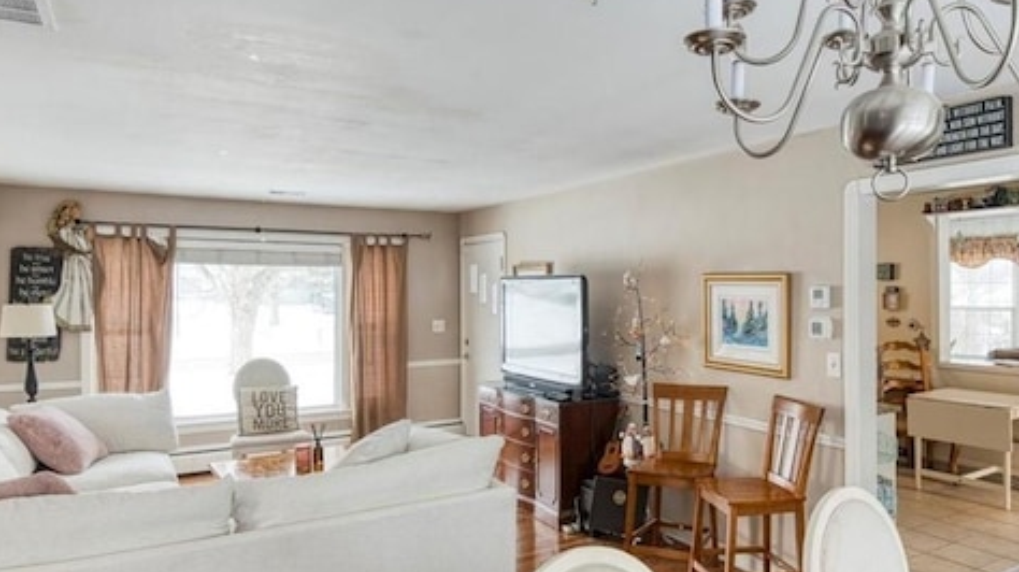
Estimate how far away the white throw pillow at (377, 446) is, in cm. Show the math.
Endpoints: (335, 463), (411, 434)
True span ≈ 35.7 cm
Span in pixels = √((411 − 335)² + (463 − 434)²) = 81 px
Focal length ≈ 720 px
Distance from the camera = focal length × true span / span in pixels = 720 × 35.7 / 81 = 317.3 cm
